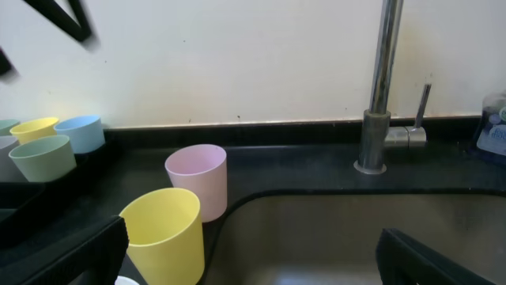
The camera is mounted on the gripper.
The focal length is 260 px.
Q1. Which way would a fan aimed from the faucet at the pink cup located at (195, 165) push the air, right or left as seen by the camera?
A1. left

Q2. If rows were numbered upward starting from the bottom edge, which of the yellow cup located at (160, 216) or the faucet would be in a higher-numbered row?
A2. the faucet

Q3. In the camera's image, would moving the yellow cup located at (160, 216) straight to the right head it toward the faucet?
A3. yes

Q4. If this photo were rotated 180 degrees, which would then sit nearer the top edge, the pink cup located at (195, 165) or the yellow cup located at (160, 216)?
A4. the yellow cup

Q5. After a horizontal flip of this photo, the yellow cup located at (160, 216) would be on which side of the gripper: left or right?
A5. right

